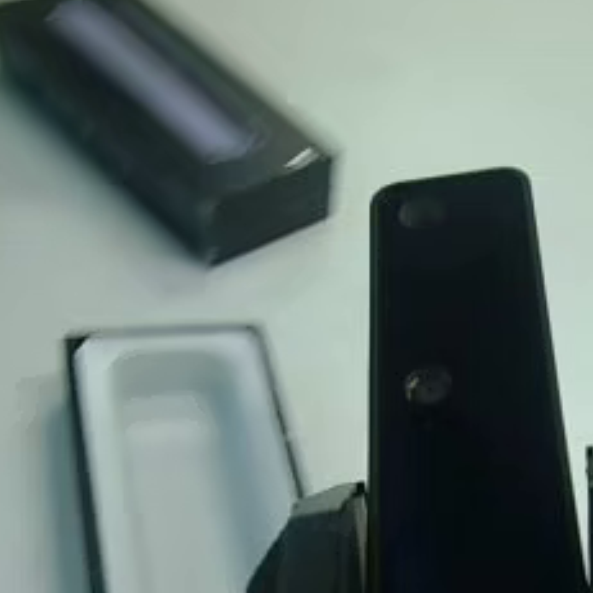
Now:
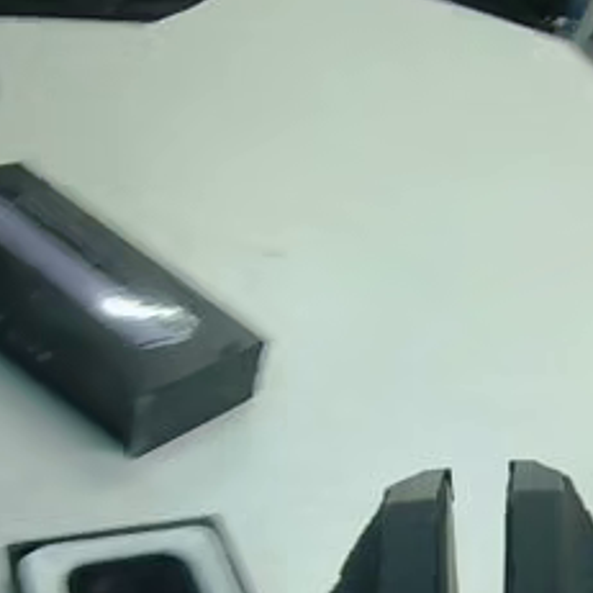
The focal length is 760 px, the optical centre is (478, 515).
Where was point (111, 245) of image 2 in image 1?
[192, 57]
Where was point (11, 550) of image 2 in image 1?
[69, 340]
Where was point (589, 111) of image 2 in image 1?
out of view
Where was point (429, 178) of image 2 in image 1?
out of view
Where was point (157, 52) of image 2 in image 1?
out of view
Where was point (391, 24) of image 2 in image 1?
out of view
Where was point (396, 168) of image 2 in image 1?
out of view
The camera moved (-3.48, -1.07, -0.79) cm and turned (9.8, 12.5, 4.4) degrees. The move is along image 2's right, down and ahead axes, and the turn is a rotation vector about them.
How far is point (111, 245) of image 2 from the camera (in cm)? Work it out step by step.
In image 1: (192, 57)
Lens distortion: small
With the camera's turn undone = (192, 57) rotated by (-9.8, -12.5, -4.4) degrees = (-14, 208)
Shift in x = -14 - 111 = -125 px
Pixels from centre = -14 - 478 = -492 px
Depth = (focal length * move right - pixels from centre * move ahead) / shift = (760 * (-3.48) - (-492) * (-0.79)) / (-125) = (-2644.8 - 388.68) / (-125) = -3033.48 / (-125) = 24.3 cm
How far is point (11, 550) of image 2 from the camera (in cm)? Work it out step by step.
In image 1: (69, 340)
Lens distortion: small
With the camera's turn undone = (69, 340) rotated by (-9.8, -12.5, -4.4) degrees = (-174, 499)
Shift in x = -174 - 11 = -185 px
Pixels from centre = -174 - 478 = -652 px
Depth = (focal length * move right - pixels from centre * move ahead) / shift = (760 * (-3.48) - (-652) * (-0.79)) / (-185) = (-2644.8 - 515.08) / (-185) = -3159.88 / (-185) = 17.1 cm
